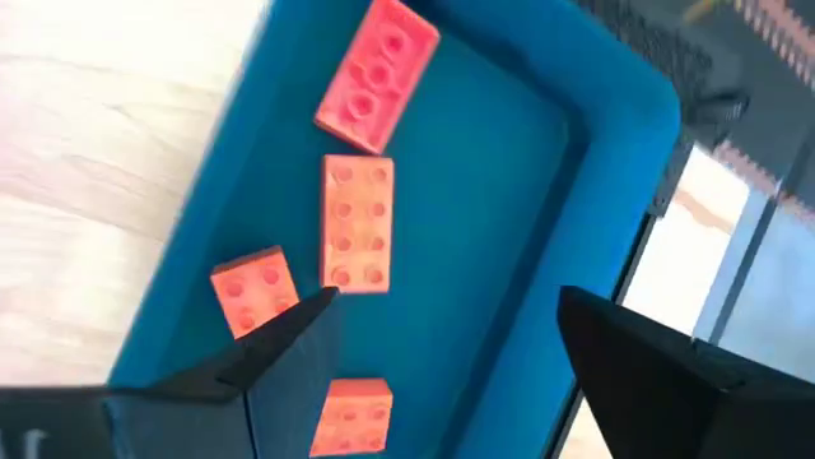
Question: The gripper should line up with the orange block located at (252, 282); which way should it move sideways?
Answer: left

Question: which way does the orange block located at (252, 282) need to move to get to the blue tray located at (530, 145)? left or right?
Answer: right

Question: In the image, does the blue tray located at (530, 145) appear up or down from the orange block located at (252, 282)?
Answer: up

